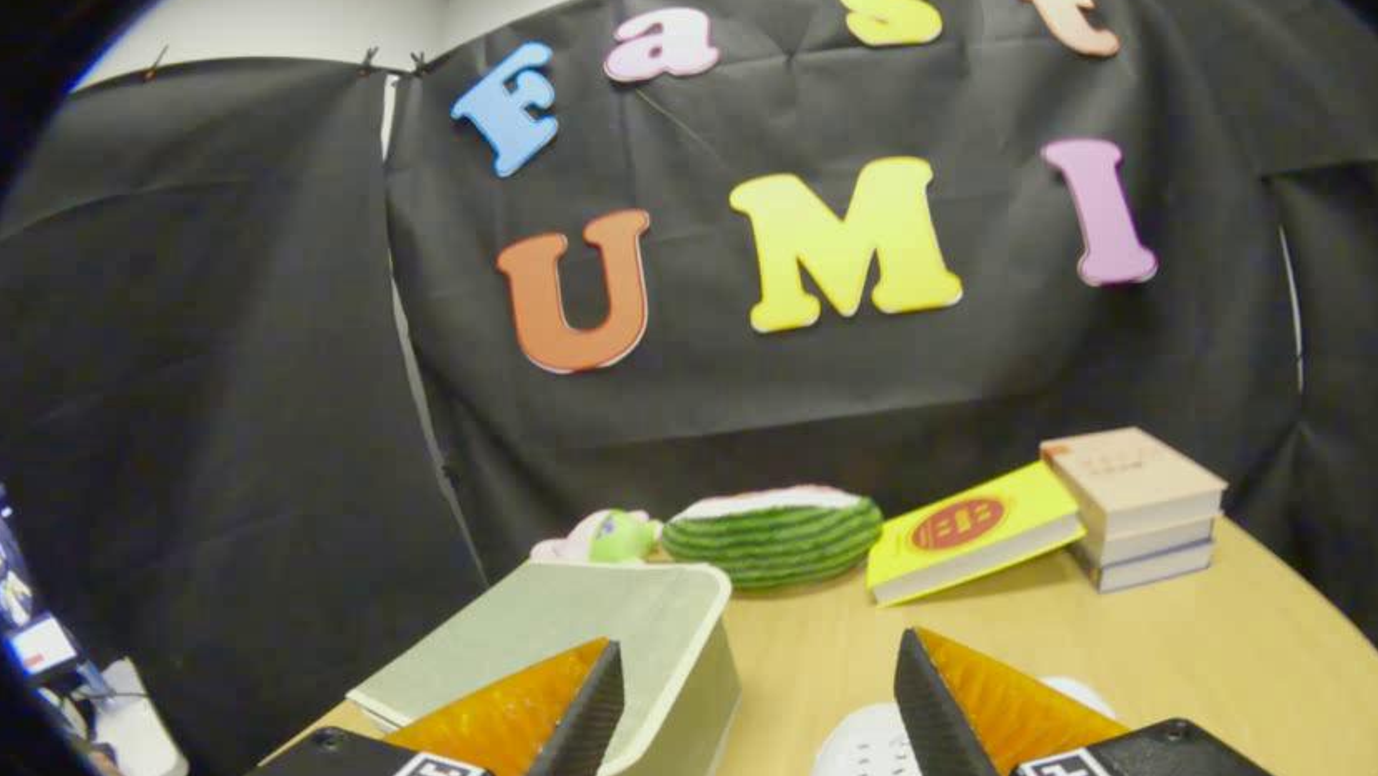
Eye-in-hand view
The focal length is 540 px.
Input: how long is the small soft toy near (783,535)
In cm, please. A rough figure will do. Number only.
Output: 29
Input: Work out how far the yellow book near (1012,518) is from the camera's viewpoint. In cm, please. A rough figure will do. Number only.
Output: 60
Input: Distance between the small soft toy near (783,535) and the yellow book near (1012,518) please
In cm, please. A rough figure will do. Number only.
Output: 29
